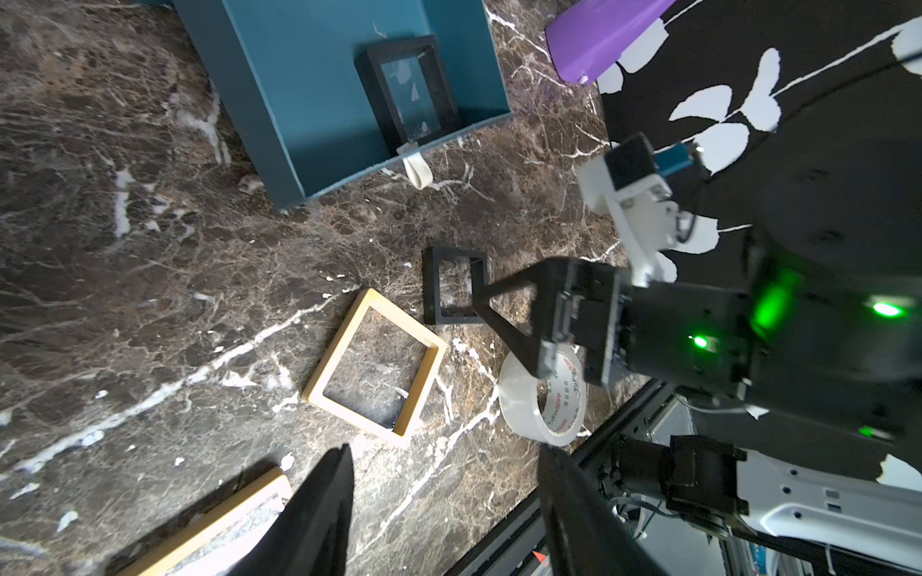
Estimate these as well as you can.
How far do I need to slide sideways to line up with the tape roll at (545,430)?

9 cm to the right

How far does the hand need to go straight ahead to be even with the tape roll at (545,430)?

16 cm

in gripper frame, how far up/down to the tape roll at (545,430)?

18 cm down

